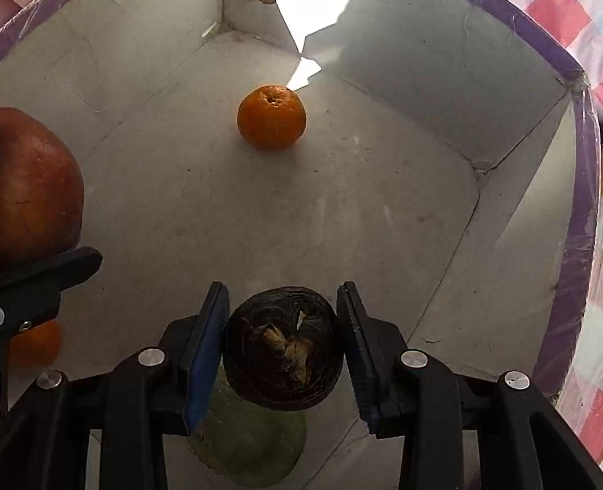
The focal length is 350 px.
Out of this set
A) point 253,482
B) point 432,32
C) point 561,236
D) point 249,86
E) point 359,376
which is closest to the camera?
point 359,376

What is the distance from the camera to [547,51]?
0.125m

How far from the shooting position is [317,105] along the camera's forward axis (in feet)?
0.754

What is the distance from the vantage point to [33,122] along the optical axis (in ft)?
0.272

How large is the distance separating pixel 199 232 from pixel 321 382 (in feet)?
0.421

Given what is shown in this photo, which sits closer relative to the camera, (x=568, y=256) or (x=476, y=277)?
(x=568, y=256)

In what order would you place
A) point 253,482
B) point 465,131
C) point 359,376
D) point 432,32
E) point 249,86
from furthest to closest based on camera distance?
point 249,86, point 465,131, point 432,32, point 253,482, point 359,376

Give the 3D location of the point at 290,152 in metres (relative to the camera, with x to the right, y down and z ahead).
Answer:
(-0.007, -0.059, 0.218)

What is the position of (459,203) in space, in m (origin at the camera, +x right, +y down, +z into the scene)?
(0.107, -0.026, 0.217)

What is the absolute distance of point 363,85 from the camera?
0.230 m

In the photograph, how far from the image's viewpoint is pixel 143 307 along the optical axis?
18.3 cm

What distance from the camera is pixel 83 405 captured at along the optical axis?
0.065 m

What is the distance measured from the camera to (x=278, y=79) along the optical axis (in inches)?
9.18

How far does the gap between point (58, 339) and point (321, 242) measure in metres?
0.165

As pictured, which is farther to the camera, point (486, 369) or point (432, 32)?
point (432, 32)

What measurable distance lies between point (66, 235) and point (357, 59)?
20.9 cm

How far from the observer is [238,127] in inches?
8.16

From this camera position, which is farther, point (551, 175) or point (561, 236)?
point (551, 175)

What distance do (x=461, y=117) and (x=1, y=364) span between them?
0.259 meters

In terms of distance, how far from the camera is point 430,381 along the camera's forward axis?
7.3cm

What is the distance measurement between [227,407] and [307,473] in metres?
0.070

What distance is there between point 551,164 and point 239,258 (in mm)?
175

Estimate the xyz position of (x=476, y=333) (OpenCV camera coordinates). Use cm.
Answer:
(7.7, 4.0, 13.7)
